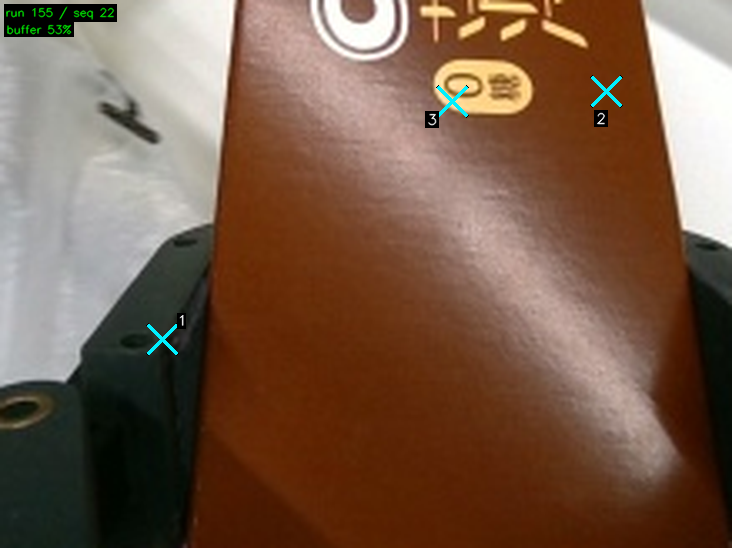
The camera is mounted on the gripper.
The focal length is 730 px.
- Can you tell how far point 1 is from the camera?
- 7.3 centimetres
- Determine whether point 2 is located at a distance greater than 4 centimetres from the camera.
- yes
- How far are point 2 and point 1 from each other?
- 6.6 centimetres
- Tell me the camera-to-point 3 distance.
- 9.5 centimetres
